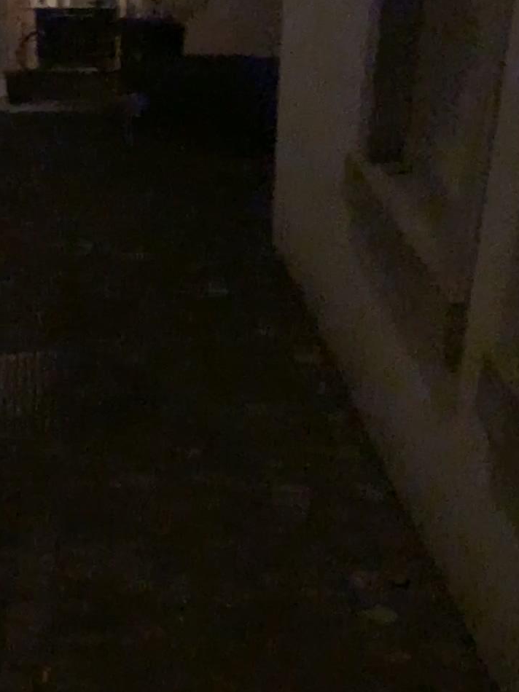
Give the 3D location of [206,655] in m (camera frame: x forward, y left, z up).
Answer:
(2.27, 0.10, -0.62)

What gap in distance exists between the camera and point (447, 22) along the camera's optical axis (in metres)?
2.90

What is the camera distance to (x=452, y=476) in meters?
2.49

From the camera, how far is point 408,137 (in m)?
3.19

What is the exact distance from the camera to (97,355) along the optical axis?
3.93 m

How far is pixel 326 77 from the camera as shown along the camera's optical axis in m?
3.93

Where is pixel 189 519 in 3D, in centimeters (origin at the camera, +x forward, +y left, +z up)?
(282, 17, -42)

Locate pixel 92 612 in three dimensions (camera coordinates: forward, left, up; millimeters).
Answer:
(2416, 354, -565)

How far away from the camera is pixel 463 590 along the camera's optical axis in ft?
7.91

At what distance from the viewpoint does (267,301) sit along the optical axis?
180 inches

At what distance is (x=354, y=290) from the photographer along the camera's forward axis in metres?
3.47

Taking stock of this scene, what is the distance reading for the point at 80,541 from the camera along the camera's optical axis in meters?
2.71
